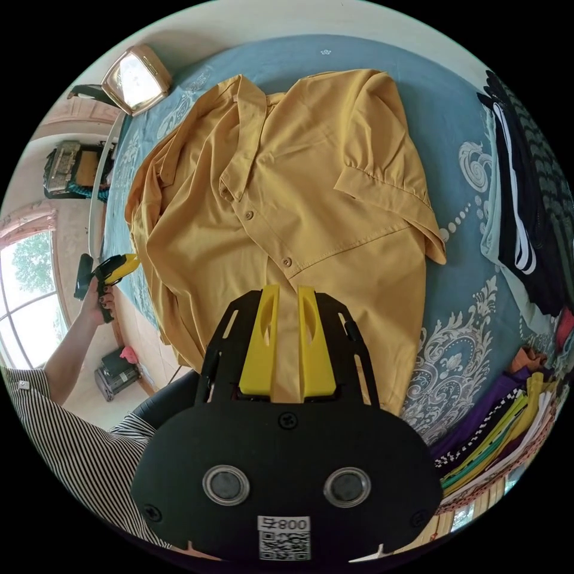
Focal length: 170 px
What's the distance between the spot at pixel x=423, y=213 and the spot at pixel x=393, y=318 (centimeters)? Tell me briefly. Around 16.0 centimetres.
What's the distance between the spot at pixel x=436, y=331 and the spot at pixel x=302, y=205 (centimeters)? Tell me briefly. Around 31.5 centimetres.
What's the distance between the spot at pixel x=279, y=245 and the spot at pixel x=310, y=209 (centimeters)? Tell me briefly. Around 7.7 centimetres.
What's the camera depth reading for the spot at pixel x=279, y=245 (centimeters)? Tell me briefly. Around 27.0 centimetres.
